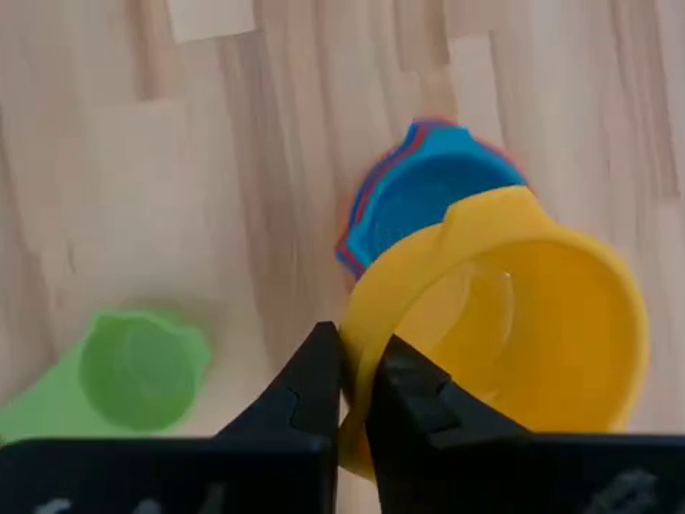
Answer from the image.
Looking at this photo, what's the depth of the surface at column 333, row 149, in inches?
9.5 inches

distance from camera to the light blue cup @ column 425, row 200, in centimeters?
19.2 centimeters

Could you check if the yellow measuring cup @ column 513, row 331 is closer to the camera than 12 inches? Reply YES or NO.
YES

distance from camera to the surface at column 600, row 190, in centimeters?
26.1 centimeters

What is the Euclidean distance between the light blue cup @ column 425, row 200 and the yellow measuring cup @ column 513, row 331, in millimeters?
77 millimeters

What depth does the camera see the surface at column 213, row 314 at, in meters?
0.240 meters

